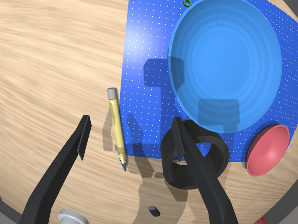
> What is the separation between the fingertips and the bowl at 224,64? Give it in centimeters. Return JSON.
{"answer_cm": 15.0}
> What is the separation between the fingertips and the marker? Give it in centimeters. Return JSON.
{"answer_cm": 8.3}
> What is the separation between the fingertips and the nut? Give it in centimeters. Return JSON.
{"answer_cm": 15.7}
> What is the separation between the fingertips and the roll of tape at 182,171? Give it in centimeters. Return JSON.
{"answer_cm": 15.1}
